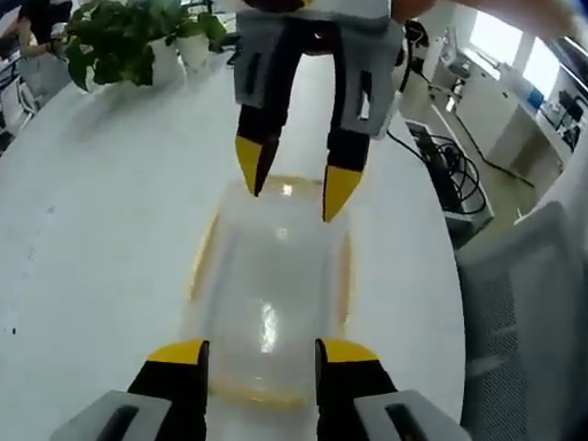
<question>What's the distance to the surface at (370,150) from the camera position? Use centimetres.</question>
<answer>approx. 35.7 cm</answer>
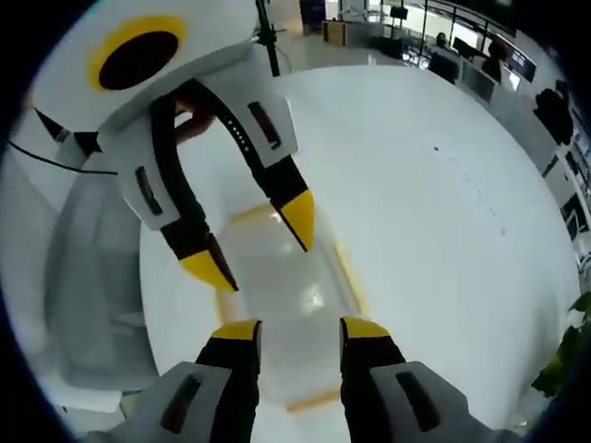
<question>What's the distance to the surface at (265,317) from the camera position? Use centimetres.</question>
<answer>approx. 20.3 cm</answer>
